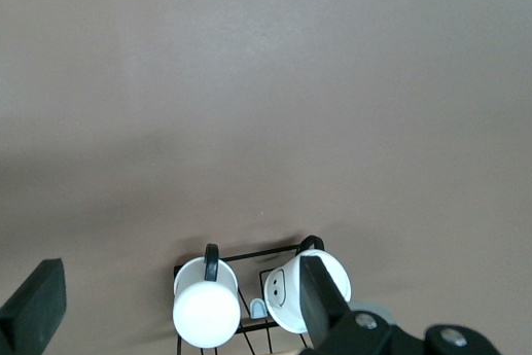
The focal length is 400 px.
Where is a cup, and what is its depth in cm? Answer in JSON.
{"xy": [205, 308], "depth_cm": 50.4}
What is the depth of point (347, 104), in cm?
63.3
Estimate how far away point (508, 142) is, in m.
0.653
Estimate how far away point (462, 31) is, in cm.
62.8
